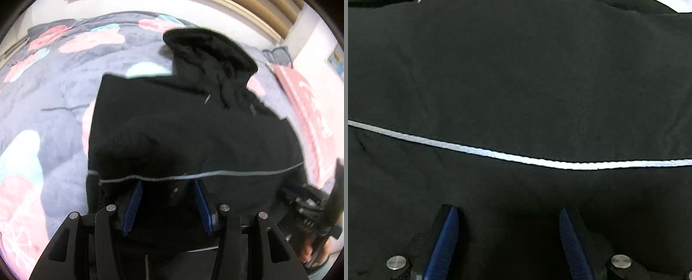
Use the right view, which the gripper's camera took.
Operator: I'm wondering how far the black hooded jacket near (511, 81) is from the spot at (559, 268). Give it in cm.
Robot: approx. 9.5 centimetres
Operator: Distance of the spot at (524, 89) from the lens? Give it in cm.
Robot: approx. 13.7 centimetres
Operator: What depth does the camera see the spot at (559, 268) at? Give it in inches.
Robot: approx. 4.2 inches
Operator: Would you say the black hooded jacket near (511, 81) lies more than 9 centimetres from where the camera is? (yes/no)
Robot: yes
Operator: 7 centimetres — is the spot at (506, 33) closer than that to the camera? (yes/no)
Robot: no
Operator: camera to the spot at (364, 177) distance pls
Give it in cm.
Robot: approx. 12.2 centimetres
